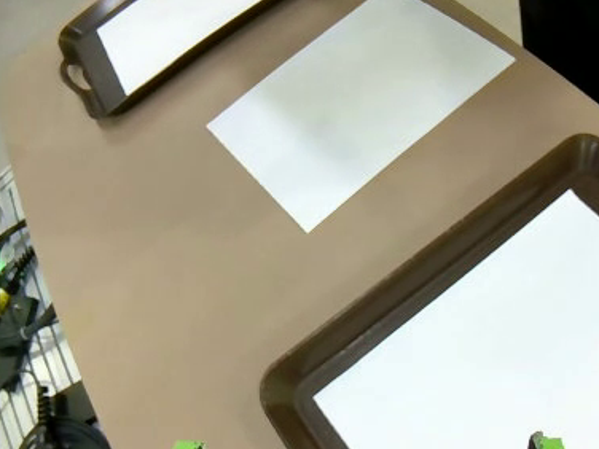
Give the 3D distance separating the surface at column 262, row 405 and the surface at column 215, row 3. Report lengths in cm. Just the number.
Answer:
57.8
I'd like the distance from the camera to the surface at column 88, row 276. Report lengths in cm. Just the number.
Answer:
63.9
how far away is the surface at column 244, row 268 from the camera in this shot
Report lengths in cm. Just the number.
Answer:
57.0
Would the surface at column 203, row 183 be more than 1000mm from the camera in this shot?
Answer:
No
